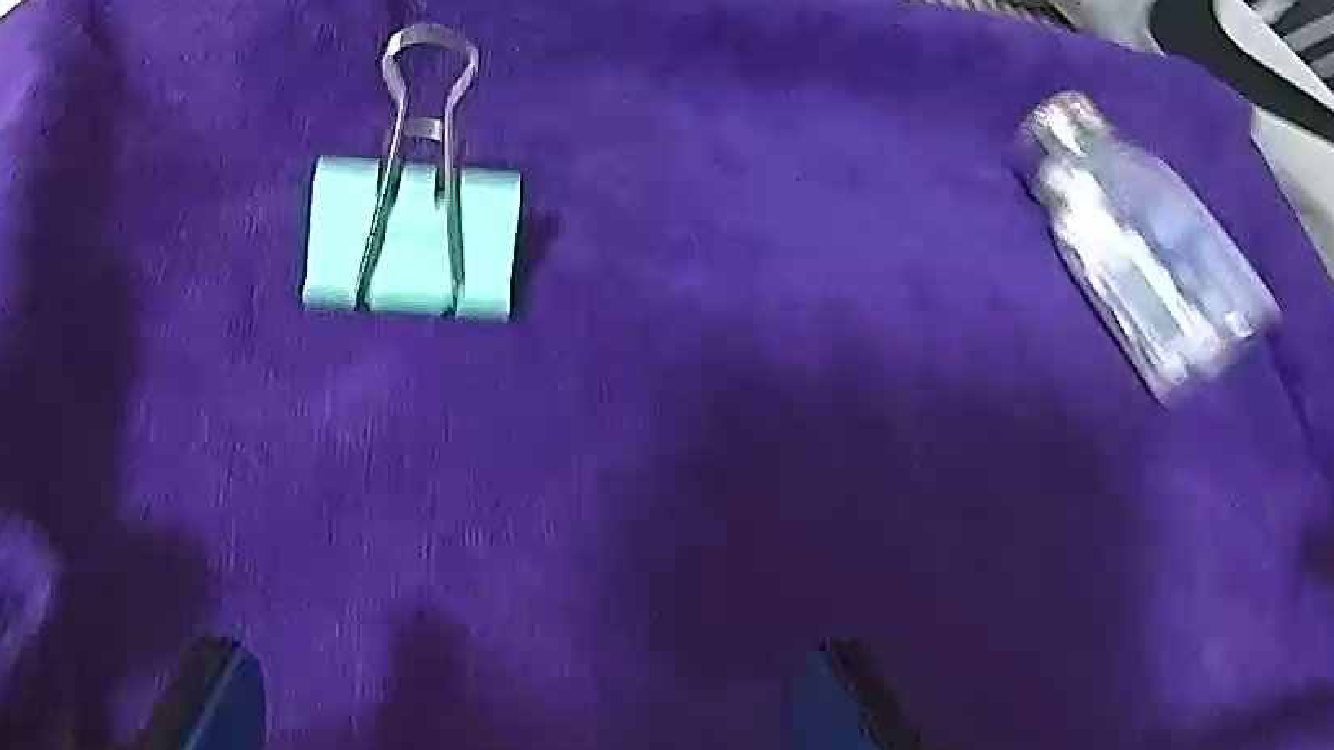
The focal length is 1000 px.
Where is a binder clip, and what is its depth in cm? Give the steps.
Position in the image: (403, 235)
Edge pixels: (317, 162), (519, 178)
Apparent size = sqrt((519 - 317)^2 + (178 - 162)^2) = 203 px
True size: about 3.9 cm
Distance from the camera = focal length * true size / apparent size = 1000 * 3.9 / 203 = 19.2 cm
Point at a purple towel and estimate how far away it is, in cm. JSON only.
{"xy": [803, 382], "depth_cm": 20.2}
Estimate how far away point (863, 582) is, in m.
0.180
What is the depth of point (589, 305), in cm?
20.3
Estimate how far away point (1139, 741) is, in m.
0.170
